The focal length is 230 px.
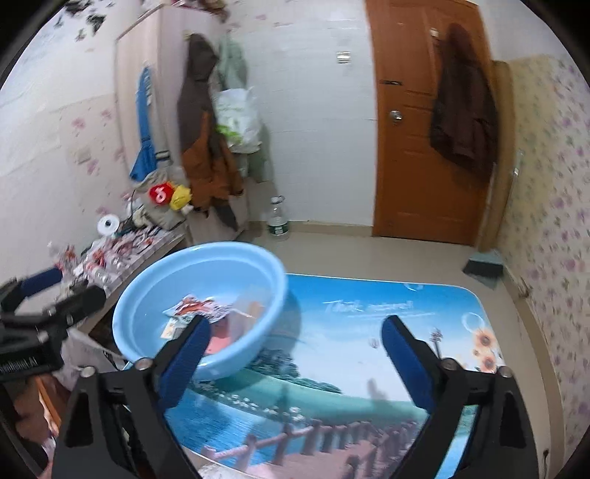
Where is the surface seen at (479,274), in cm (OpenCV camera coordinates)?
(121.3, 14.2, 112.2)

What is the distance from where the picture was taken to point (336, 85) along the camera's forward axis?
1.16 m

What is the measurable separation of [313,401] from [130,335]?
25.3 cm

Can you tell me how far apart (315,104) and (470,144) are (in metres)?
1.02

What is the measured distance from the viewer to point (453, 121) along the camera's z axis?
2.969ft

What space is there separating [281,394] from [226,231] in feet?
4.58

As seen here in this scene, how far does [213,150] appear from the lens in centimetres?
96.1

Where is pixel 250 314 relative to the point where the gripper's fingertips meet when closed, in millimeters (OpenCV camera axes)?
(-49, 30, 108)

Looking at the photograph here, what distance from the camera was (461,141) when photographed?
3.066 feet

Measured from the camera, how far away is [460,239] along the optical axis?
1459 millimetres

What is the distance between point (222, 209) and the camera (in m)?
1.35

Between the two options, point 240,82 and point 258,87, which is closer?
point 240,82

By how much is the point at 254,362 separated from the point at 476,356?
0.34 meters

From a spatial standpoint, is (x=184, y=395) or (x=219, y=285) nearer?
(x=184, y=395)

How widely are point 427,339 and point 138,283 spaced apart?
0.46 m

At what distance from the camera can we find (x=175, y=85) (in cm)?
77.5

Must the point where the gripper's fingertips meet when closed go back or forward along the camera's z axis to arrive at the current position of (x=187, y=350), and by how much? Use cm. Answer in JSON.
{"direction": "back", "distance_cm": 4.8}

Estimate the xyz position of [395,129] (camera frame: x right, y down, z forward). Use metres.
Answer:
(0.657, -0.809, 1.212)

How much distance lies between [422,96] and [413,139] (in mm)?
326

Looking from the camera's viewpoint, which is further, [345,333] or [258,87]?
[258,87]

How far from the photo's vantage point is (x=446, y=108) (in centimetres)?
88.4

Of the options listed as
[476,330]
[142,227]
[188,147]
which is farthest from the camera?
[142,227]

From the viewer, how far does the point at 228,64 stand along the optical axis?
1.01 m

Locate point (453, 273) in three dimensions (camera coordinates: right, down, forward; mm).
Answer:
(1033, 134, 1216)

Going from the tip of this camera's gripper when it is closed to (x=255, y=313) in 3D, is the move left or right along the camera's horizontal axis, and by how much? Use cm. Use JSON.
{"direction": "left", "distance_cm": 4.5}

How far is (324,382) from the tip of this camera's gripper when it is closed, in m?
0.18

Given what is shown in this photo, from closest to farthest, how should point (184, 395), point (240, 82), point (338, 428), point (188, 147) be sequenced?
point (338, 428) < point (184, 395) < point (188, 147) < point (240, 82)
